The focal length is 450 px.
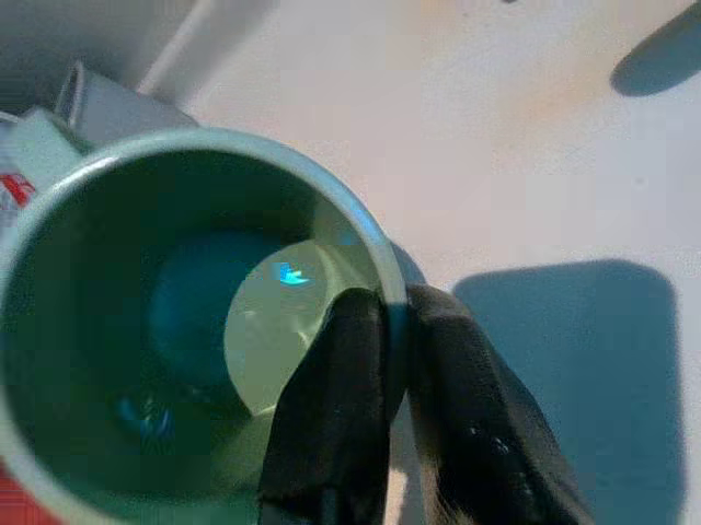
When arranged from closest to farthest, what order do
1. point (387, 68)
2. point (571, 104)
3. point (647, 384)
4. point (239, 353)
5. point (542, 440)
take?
point (542, 440) < point (647, 384) < point (571, 104) < point (239, 353) < point (387, 68)

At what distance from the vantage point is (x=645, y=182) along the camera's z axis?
106 mm

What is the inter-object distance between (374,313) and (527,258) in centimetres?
6.4

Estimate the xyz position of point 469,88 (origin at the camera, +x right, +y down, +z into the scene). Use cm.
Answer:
(4.0, -6.0, 15.2)

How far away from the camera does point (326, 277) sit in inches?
5.78

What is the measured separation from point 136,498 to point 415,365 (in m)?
0.070

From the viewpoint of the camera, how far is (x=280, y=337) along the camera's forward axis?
0.151 metres

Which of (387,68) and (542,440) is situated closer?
(542,440)

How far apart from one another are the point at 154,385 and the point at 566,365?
0.122 m

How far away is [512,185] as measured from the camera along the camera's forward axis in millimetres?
133

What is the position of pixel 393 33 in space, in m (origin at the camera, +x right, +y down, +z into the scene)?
(0.017, -0.097, 0.186)

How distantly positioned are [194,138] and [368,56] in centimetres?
13.3

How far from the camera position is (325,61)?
0.220 metres

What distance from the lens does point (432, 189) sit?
0.155 metres

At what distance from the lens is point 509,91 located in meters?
0.139

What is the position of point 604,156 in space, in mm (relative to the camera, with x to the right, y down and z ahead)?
(65, -28, 115)

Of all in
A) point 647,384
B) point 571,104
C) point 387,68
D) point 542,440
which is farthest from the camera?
point 387,68

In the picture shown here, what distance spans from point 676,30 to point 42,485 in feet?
0.574

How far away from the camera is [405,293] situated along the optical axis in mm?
91

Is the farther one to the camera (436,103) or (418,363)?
(436,103)

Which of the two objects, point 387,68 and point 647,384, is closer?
point 647,384

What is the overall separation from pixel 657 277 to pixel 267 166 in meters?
0.092

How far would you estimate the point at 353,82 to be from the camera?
0.201 metres
